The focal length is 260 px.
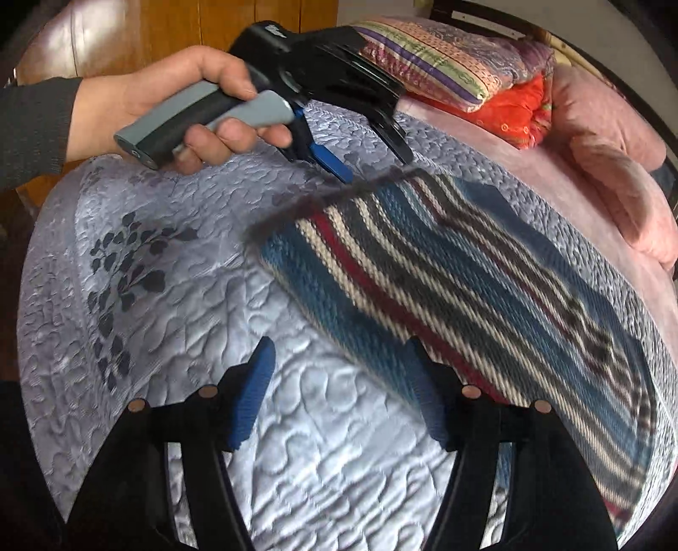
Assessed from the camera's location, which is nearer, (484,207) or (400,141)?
(400,141)

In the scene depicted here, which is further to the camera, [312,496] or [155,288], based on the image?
[155,288]

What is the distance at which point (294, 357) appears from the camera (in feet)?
0.570

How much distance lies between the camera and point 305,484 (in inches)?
4.88

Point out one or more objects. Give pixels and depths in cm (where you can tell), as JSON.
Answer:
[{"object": "rolled pink blanket", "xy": [626, 198]}, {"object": "quilted grey bedspread", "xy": [169, 331], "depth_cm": 16.9}, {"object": "striped knit garment", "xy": [466, 276], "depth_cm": 19.1}, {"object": "wooden wardrobe", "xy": [211, 21]}]

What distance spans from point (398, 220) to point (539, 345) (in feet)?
0.538

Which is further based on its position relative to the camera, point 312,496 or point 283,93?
point 283,93

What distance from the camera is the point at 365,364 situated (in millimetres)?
167

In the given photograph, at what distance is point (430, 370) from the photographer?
0.095 metres

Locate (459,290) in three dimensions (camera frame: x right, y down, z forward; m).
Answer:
(0.090, 0.009, 0.183)

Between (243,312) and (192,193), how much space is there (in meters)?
0.180

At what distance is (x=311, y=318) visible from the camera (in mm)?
183

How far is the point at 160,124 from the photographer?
0.109 m

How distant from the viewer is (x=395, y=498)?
123mm

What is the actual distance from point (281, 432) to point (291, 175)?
0.270m

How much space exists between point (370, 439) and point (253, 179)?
0.293 metres

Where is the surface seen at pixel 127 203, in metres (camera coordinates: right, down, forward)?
(-0.286, -0.100, 0.249)

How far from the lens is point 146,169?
0.294 m
